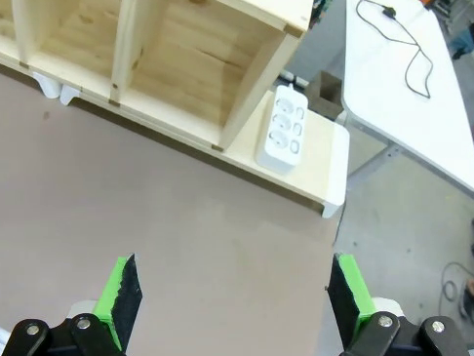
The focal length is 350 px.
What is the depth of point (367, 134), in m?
2.24
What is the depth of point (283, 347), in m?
0.53
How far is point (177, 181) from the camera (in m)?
0.61
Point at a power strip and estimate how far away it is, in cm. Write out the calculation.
Pixel: (285, 128)
Opposite edges: (263, 124), (303, 134)
Span in the image = sqrt((303 - 263)^2 + (134 - 124)^2) = 41 px
Real span: about 7.6 cm
Distance = focal length * real span / span in the image = 350 * 7.6 / 41 = 64.9 cm
